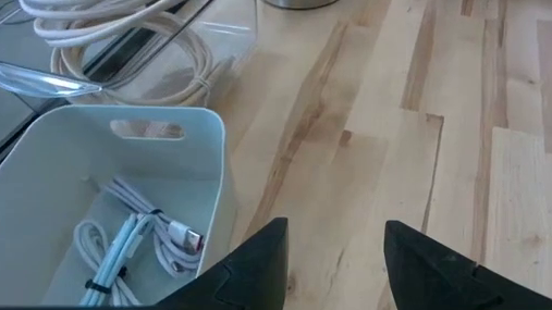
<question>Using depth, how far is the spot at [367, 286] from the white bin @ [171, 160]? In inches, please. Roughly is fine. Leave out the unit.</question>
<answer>7</answer>
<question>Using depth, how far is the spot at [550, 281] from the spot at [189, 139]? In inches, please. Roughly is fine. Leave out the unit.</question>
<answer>11</answer>
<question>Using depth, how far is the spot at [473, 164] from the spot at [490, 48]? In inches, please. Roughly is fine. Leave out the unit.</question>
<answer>7</answer>
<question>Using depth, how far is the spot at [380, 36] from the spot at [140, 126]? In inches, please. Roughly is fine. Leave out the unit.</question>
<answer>11</answer>
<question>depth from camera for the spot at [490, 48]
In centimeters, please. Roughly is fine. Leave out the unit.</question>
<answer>38</answer>
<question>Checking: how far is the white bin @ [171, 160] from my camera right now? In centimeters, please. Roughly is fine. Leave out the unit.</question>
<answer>31</answer>
